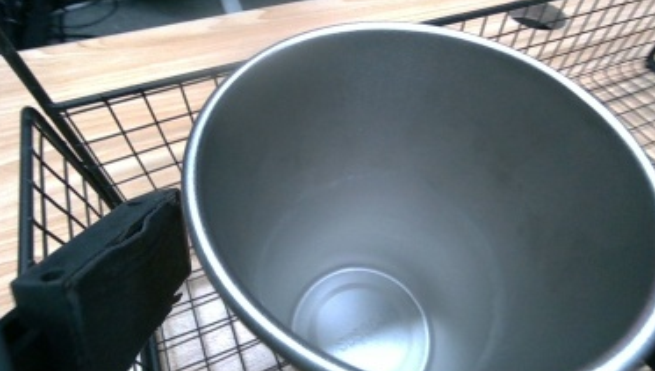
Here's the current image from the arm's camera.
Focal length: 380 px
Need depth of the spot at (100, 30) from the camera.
That's 137.8cm.

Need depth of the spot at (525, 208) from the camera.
That's 9.6cm.

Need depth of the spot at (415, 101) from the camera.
That's 10.7cm.

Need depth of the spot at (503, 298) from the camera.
That's 10.2cm.

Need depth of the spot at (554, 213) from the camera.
That's 8.8cm.

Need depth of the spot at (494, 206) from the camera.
That's 10.7cm.

